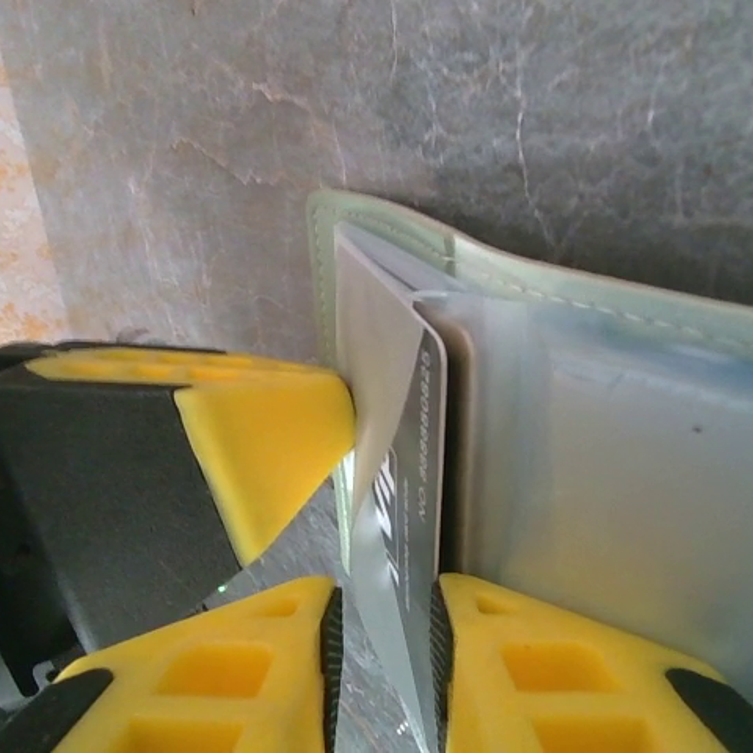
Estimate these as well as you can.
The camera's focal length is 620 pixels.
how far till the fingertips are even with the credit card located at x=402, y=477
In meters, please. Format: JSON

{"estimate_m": 0.022}

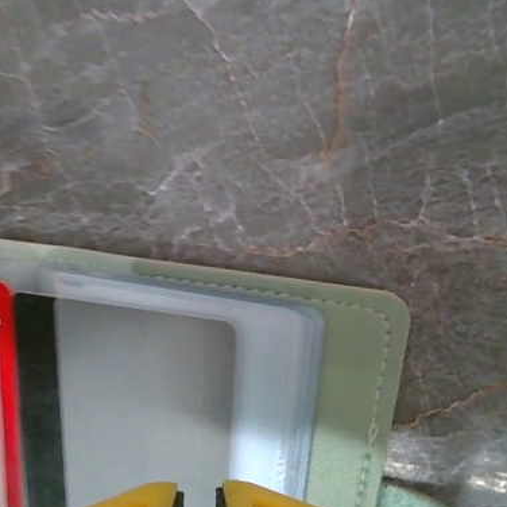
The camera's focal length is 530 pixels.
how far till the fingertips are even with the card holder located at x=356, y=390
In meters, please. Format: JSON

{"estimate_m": 0.023}

